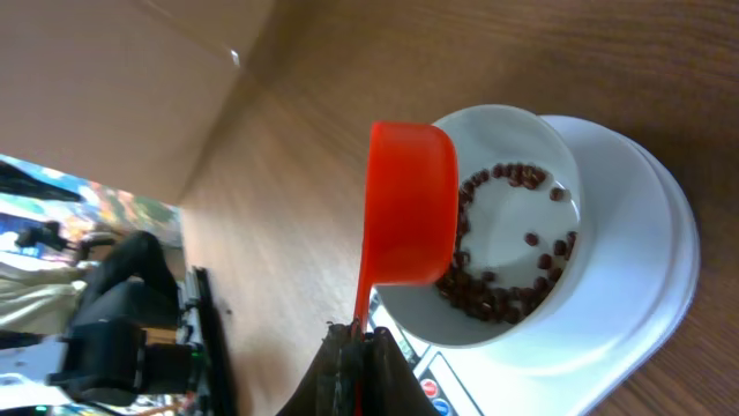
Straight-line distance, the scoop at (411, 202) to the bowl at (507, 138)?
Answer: 12.1 cm or so.
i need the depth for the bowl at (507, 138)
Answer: Close to 20.0 cm.
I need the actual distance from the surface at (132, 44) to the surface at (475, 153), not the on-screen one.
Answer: They're about 82.6 cm apart.
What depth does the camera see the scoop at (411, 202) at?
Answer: 10.3 cm or so.
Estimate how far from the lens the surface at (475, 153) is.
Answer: It's about 21.9 cm away.
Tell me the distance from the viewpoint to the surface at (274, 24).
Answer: It's 79.7 cm away.
